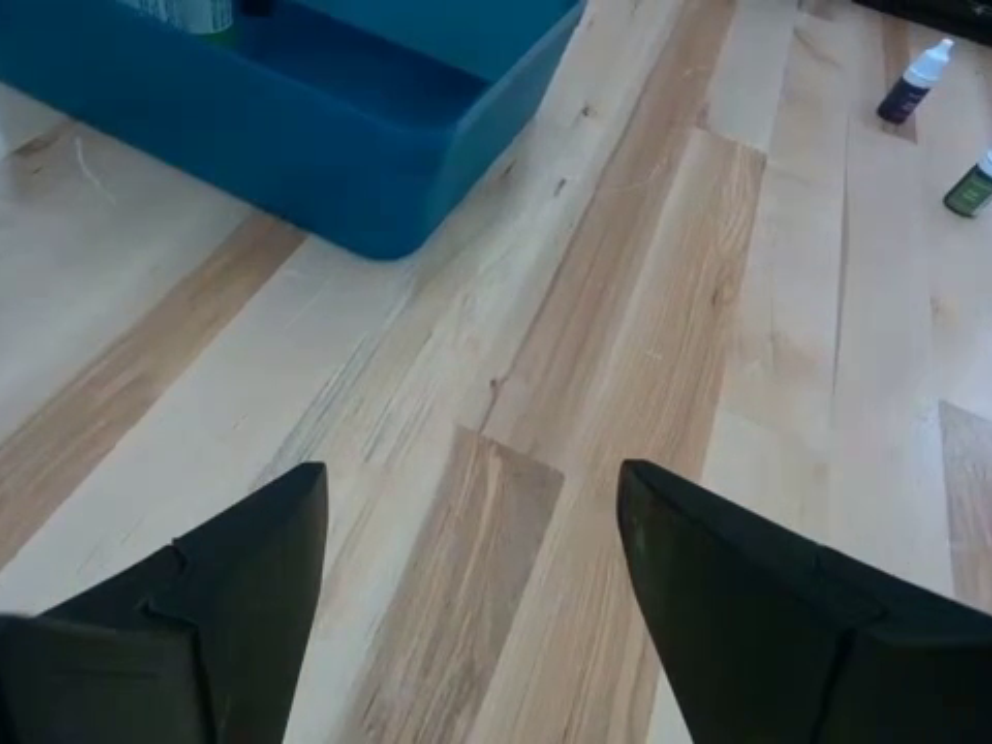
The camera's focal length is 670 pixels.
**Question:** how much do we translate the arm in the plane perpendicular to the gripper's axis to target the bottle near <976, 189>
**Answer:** Right by 29.0 cm; up by 3.0 cm.

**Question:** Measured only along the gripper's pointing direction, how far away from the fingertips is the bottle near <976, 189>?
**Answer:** 27.6 cm.

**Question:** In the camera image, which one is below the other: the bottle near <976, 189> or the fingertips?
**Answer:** The fingertips.

